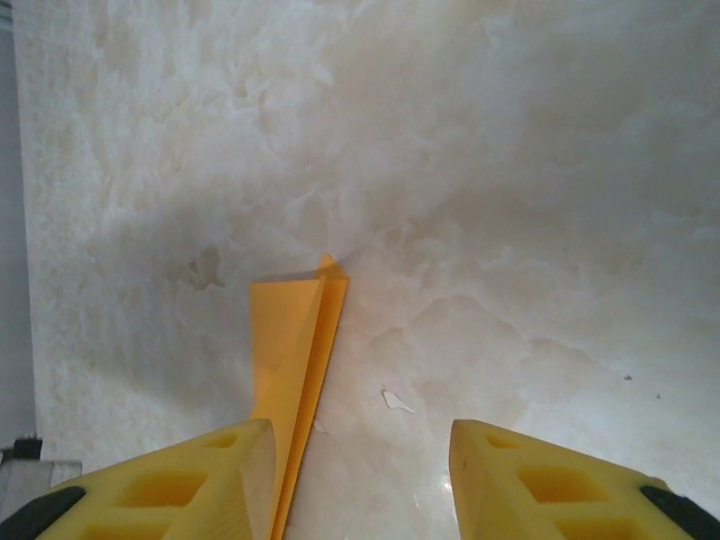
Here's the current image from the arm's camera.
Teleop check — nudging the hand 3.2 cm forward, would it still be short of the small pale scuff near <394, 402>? Yes.
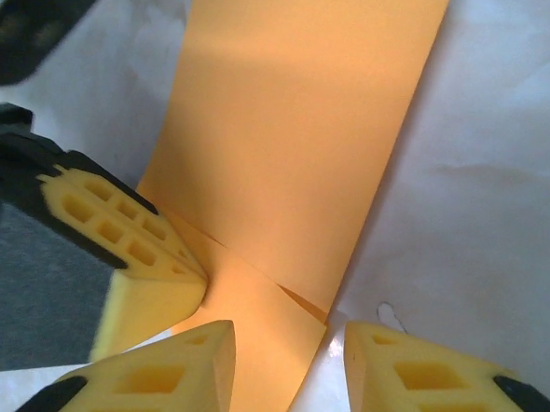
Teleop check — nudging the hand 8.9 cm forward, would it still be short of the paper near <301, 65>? No.
